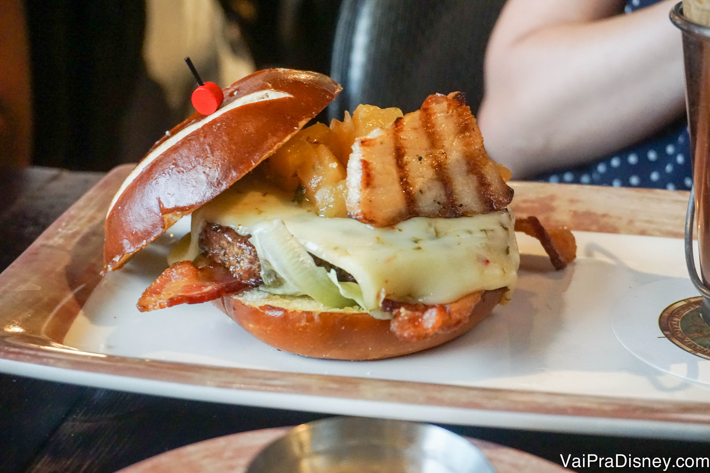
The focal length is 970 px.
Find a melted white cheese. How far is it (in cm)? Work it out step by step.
Pixel: (380, 250)
Edges: (195, 213), (516, 270)
Size in pixels = √((516 − 195)² + (270 − 213)²) = 326 px
True size ≈ 11.4 cm
Depth = focal length × true size ÷ size in pixels = 970 × 11.4 ÷ 326 = 33.9 cm
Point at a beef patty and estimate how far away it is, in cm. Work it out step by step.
Pixel: (244, 254)
Edges: (199, 242), (355, 281)
Size in pixels = √((355 − 199)² + (281 − 242)²) = 161 px
True size ≈ 6.0 cm
Depth = focal length × true size ÷ size in pixels = 970 × 6.0 ÷ 161 = 36.1 cm
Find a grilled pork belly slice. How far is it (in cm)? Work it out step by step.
Pixel: (425, 167)
Edges: (347, 183), (486, 155)
Size in pixels = √((486 − 347)² + (183 − 155)²) = 142 px
True size ≈ 5.1 cm
Depth = focal length × true size ÷ size in pixels = 970 × 5.1 ÷ 142 = 34.8 cm
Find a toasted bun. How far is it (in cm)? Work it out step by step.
Pixel: (334, 328)
Edges: (214, 303), (481, 320)
Size in pixels = √((481 − 214)² + (320 − 303)²) = 268 px
True size ≈ 9.4 cm
Depth = focal length × true size ÷ size in pixels = 970 × 9.4 ÷ 268 = 34.0 cm
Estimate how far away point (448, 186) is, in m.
0.352
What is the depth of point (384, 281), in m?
0.327
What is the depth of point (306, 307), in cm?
34.3
